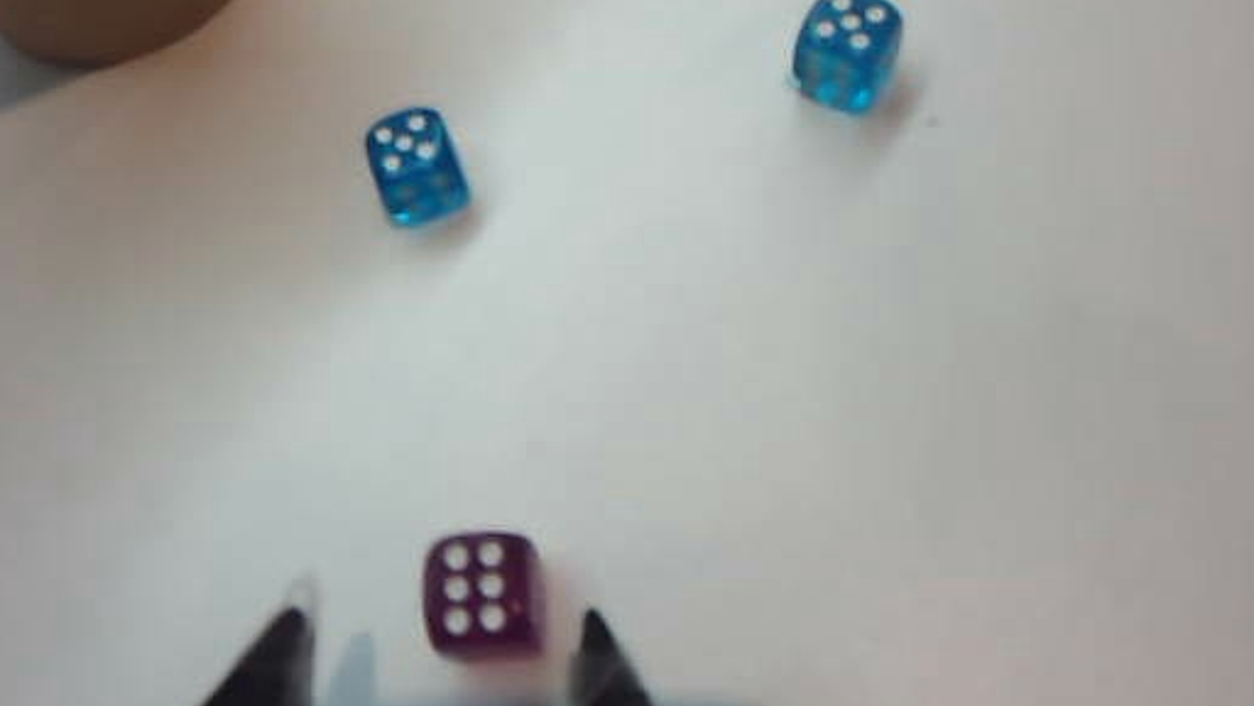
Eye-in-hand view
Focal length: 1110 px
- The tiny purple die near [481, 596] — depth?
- About 12.1 centimetres
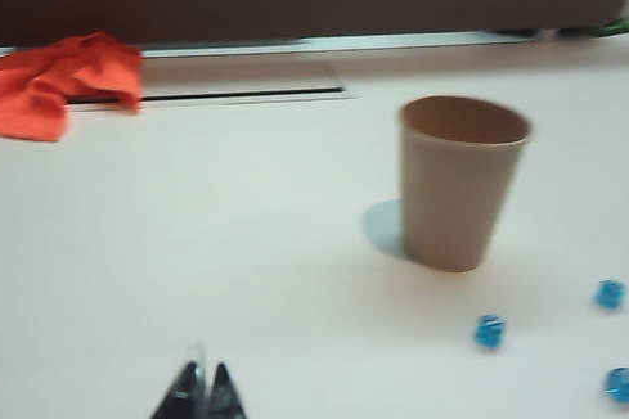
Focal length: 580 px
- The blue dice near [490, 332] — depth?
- About 30.4 centimetres
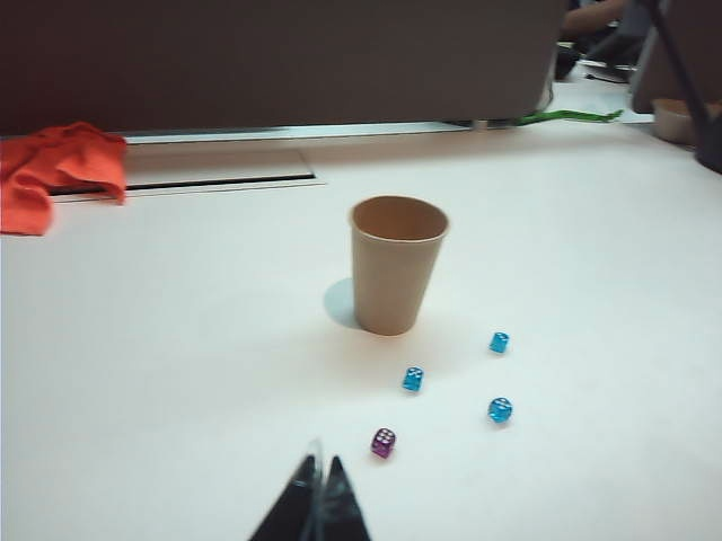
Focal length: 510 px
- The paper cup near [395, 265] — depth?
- About 36.2 centimetres
